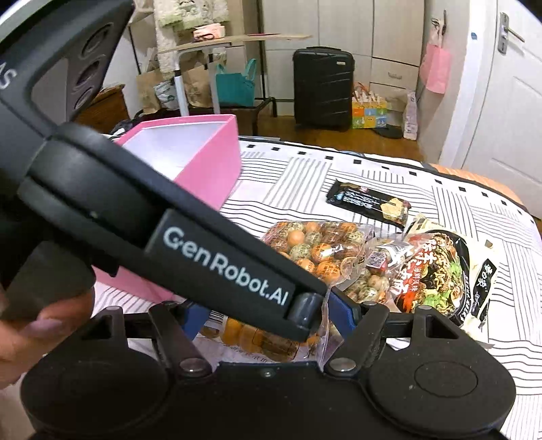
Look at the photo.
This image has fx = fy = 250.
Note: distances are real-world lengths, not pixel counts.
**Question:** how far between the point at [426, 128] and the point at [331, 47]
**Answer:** Just about 78.1 centimeters.

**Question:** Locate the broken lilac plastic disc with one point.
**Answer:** I can't see the broken lilac plastic disc here.

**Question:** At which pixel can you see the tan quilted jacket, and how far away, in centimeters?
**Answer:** This photo doesn't show any tan quilted jacket.

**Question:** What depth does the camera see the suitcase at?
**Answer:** The suitcase sits about 128.9 centimeters away.

